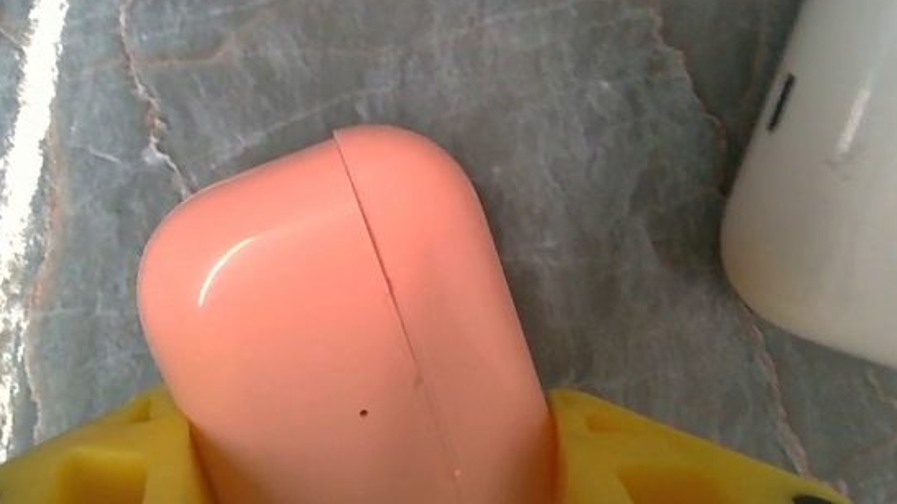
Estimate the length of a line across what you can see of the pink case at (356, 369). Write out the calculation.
True span ≈ 4.2 cm
Edge pixels: (196, 439), (511, 303)
Span in the image = sqrt((511 - 196)^2 + (439 - 303)^2) = 343 px
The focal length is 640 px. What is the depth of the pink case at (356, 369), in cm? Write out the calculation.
Depth = focal length * true span / span in the image = 640 * 4.2 / 343 = 7.8 cm
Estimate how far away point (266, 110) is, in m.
0.09
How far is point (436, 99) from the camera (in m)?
0.09
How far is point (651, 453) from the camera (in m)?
0.07
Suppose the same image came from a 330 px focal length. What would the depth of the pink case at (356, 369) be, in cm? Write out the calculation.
Depth = focal length * true span / span in the image = 330 * 4.2 / 343 = 4.0 cm
